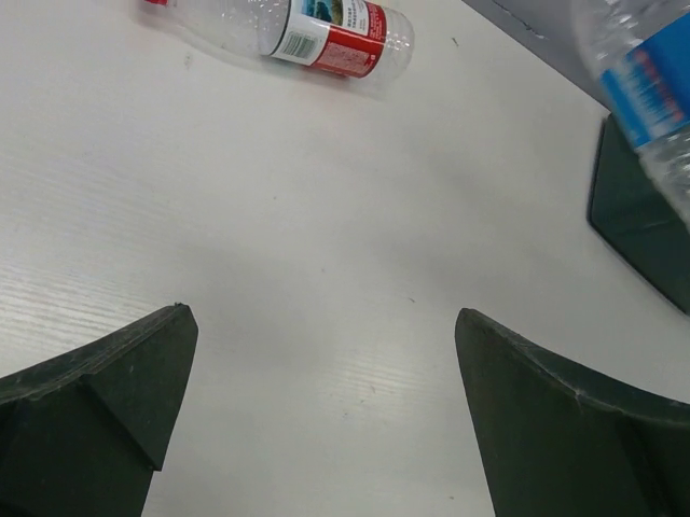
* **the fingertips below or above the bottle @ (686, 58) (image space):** Below.
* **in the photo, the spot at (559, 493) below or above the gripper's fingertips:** Below.
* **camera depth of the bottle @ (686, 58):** 198 millimeters.
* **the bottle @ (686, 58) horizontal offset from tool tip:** Right by 153 millimeters.
